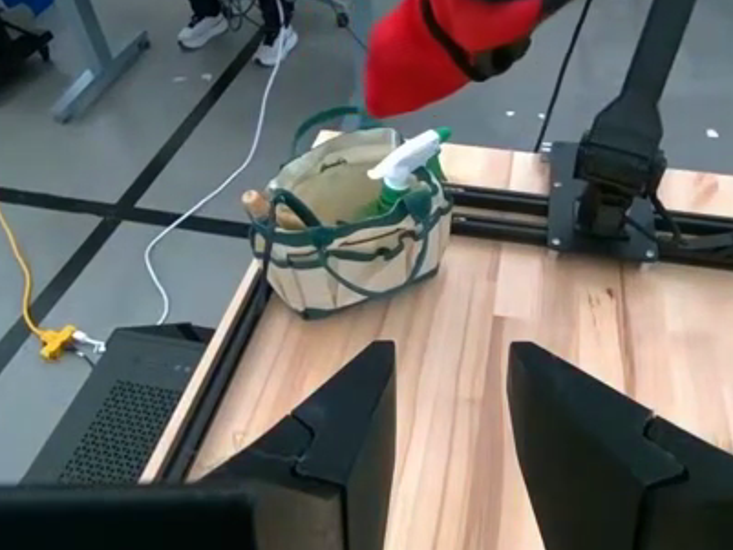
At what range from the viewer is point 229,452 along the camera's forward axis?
1.808 ft

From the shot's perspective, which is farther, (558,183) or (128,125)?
(128,125)

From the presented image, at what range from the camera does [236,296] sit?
66.8cm

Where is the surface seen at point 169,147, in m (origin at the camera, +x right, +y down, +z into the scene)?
(-0.772, -0.504, 2.365)

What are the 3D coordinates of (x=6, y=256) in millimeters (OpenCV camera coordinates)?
(-1165, -60, 1978)

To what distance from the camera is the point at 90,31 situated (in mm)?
2604

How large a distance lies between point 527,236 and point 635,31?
2699mm

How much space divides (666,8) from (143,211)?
73.69 inches

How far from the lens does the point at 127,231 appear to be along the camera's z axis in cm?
203.4

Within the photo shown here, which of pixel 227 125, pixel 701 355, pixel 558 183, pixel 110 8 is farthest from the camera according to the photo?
pixel 110 8

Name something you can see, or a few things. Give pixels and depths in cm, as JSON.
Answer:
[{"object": "green watering vessel", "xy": [414, 163], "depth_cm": 58.2}, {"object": "red glove", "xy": [434, 35], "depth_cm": 27.1}, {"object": "wooden tool handle", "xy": [265, 211], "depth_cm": 54.7}]

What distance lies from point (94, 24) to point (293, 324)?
2513mm

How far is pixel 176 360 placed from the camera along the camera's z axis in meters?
0.821

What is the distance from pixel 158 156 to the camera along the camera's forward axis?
7.609 feet

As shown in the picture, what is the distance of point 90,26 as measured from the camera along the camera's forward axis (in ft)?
8.521

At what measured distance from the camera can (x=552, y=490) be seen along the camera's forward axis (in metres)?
0.082

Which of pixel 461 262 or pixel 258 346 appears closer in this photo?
pixel 258 346

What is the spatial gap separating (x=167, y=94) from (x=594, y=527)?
2.848 metres
